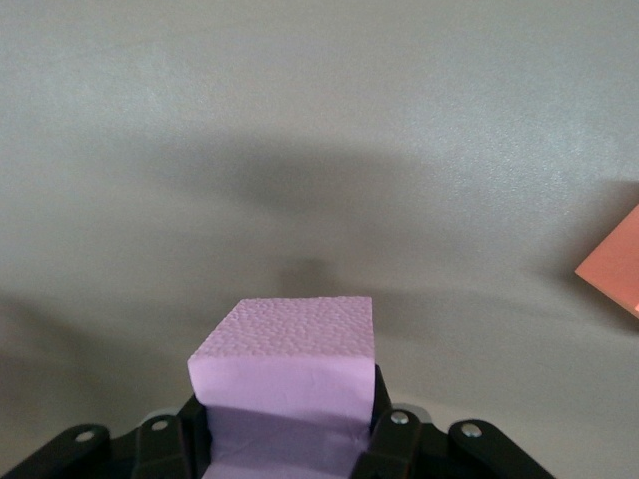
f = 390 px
nearer to lens (the spot at pixel (253, 438) / the spot at pixel (569, 137)): The spot at pixel (253, 438)
nearer to lens (the spot at pixel (491, 35) / the spot at pixel (285, 305)): The spot at pixel (285, 305)
nearer to lens (the spot at pixel (66, 439) / the spot at pixel (448, 73)): The spot at pixel (66, 439)
the spot at pixel (349, 154) camera depth: 22.8 centimetres
the spot at pixel (569, 137) to the spot at pixel (349, 154) dist: 11.7 centimetres
estimated 3D distance, the spot at pixel (285, 305) to the spot at pixel (491, 35): 17.5 centimetres
